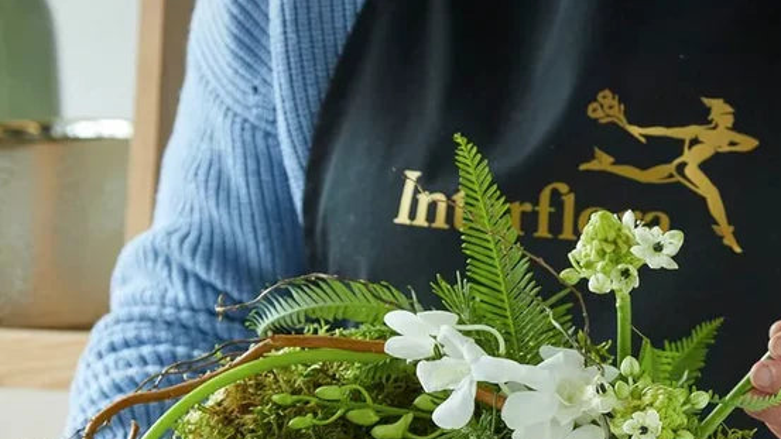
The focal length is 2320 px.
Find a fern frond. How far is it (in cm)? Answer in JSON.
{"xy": [502, 264], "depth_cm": 99.4}
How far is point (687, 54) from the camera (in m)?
1.41
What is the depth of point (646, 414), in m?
0.96
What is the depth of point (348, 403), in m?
1.04
